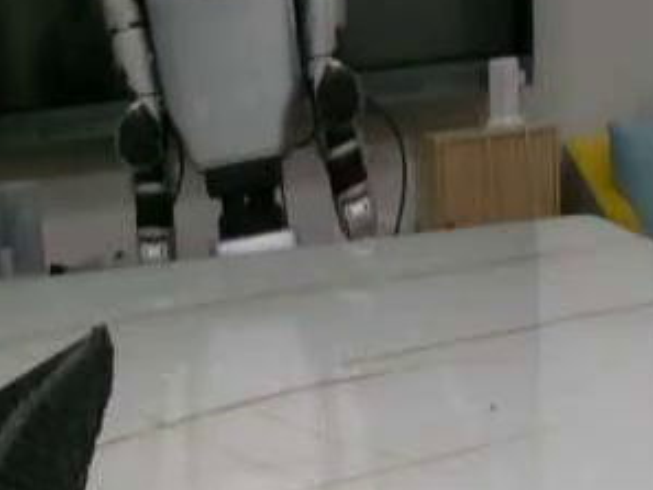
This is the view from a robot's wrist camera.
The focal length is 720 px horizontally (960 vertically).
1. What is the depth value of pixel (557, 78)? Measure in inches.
98.3
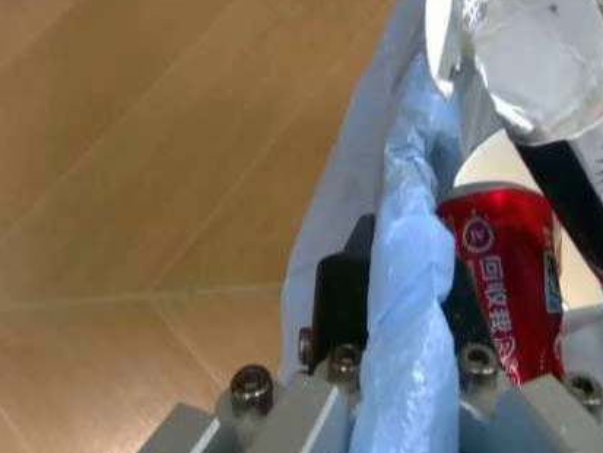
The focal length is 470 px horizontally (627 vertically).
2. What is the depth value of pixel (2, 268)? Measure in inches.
19.4
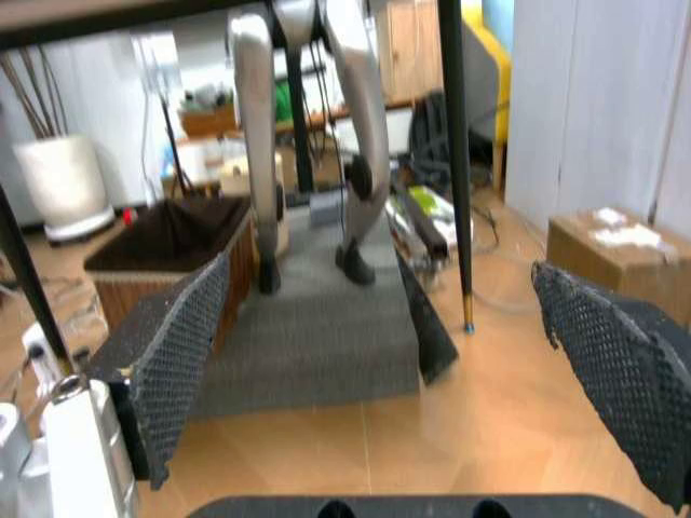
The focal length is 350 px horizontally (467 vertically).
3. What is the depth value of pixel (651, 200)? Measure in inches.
38.9
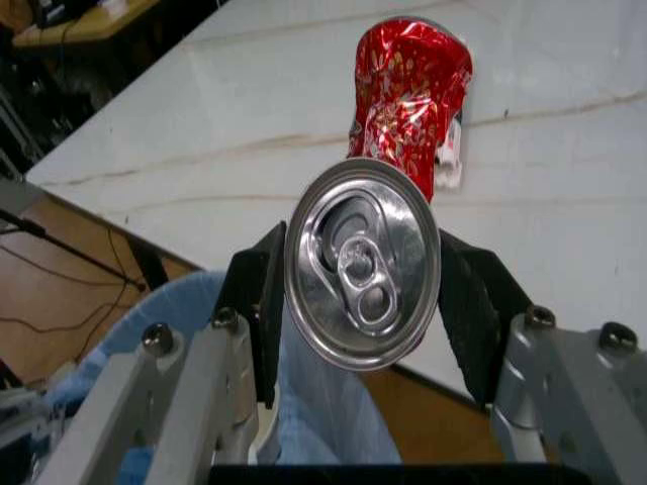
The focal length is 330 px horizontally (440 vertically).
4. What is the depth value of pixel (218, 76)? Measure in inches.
25.3
